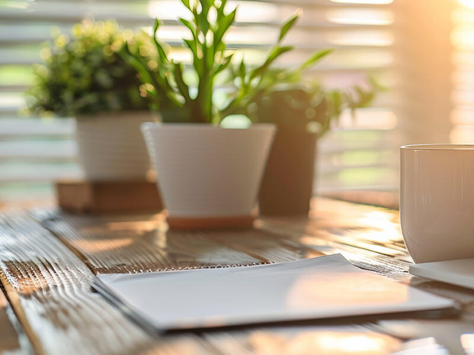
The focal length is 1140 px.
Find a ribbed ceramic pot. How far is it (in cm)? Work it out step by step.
Pixel: (208, 171)
Endpoints: (150, 158), (258, 183)
Span in pixels = √((258 - 150)² + (183 - 158)²) = 111 px
True span ≈ 10.2 cm
Distance from the camera = focal length × true span / span in pixels = 1140 × 10.2 / 111 = 104.8 cm
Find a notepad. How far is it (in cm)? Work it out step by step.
Pixel: (260, 294)
Endpoints: (96, 289), (451, 301)
Span in pixels = √((451 - 96)² + (301 - 289)²) = 355 px
True span ≈ 21.2 cm
Distance from the camera = focal length × true span / span in pixels = 1140 × 21.2 / 355 = 68.1 cm
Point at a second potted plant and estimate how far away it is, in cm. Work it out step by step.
Pixel: (98, 97)
Endpoints: (76, 25), (122, 178)
Span in pixels = √((122 - 76)² + (178 - 25)²) = 160 px
True span ≈ 17.9 cm
Distance from the camera = focal length × true span / span in pixels = 1140 × 17.9 / 160 = 127.5 cm
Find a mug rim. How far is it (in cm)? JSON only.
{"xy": [466, 147], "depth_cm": 82.3}
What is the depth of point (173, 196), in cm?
105.0
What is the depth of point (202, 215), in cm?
104.9
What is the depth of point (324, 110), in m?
1.185
